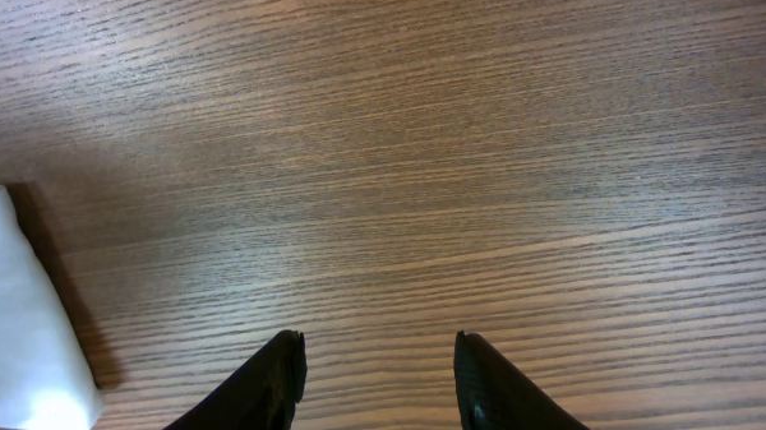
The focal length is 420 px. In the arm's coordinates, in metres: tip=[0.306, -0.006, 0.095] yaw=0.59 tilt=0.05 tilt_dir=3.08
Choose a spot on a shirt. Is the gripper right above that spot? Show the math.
Shirt: pixel (12, 315)
Spot straight below the gripper: (389, 184)
Gap right in the picture ≈ -0.210 m
Gap up in the picture ≈ -0.082 m
Picture right, in the arm's axes = (cos(yaw), sin(yaw)) = (cos(0.59), sin(0.59)) = (0.831, 0.556)
Picture up, in the arm's axes = (-sin(yaw), cos(yaw)) = (-0.556, 0.831)
Move = gap right × picture right + gap up × picture up = -0.210 × (0.831, 0.556) + (-0.082) × (-0.556, 0.831) = (-0.129, -0.185) m
New position = tip + move = (0.306, -0.006) + (-0.129, -0.185) = (0.177, -0.191) m
Distance to move = √((-0.129)² + (-0.185)²) = 0.226 m
Lined up (within 0.02 m)? 0.226 ≥ 0.02, so no
